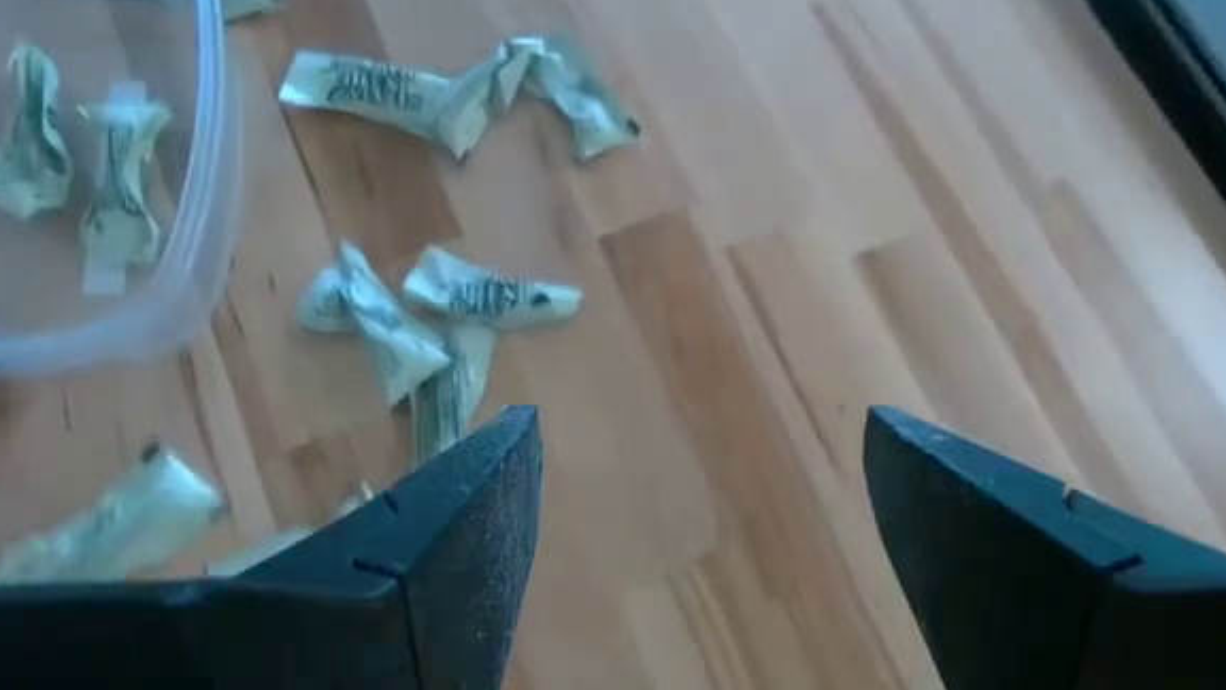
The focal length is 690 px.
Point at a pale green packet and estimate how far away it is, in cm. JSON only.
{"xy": [13, 179], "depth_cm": 22.9}
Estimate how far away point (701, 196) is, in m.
0.27
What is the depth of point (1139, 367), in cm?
28.0
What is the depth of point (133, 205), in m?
0.23
